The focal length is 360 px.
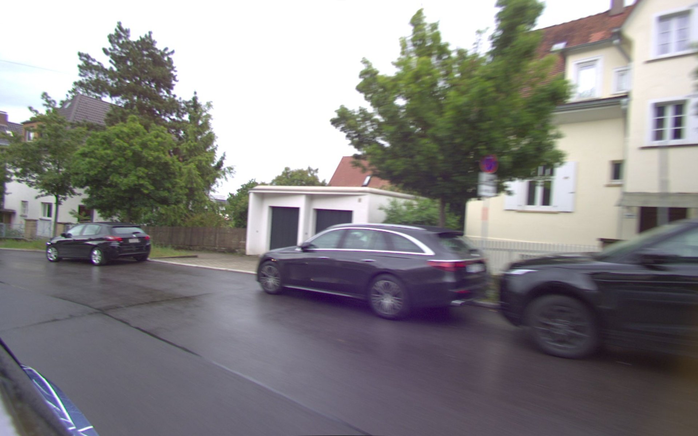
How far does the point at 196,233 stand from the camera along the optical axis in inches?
761

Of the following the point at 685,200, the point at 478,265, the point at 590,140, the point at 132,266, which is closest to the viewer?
the point at 478,265

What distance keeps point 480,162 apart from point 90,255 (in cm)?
1268

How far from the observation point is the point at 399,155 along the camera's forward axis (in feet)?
31.5

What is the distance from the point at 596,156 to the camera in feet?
37.7

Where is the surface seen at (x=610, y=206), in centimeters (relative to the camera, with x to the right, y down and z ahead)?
(824, -32, 1119)

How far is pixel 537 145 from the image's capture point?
712cm

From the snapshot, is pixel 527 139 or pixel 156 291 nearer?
pixel 527 139

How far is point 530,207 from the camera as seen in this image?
12.8 meters

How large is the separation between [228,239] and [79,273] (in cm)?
760

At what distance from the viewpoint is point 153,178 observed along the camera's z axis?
1638cm

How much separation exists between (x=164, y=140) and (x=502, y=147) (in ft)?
49.7

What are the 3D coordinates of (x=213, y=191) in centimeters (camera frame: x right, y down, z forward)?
(-819, -154, 2293)

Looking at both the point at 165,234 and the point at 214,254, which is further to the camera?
the point at 165,234

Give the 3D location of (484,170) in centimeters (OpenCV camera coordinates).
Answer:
(281, -90, 723)

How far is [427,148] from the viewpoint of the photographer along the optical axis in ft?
24.7

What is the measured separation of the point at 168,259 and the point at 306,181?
773cm

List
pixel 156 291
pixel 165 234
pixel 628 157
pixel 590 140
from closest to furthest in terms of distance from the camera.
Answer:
pixel 628 157
pixel 590 140
pixel 156 291
pixel 165 234

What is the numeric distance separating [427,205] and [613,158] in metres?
6.08

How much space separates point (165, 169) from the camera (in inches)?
628

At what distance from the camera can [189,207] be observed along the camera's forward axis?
895 inches

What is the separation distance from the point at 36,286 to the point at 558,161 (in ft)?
41.6

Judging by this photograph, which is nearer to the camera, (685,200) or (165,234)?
(685,200)
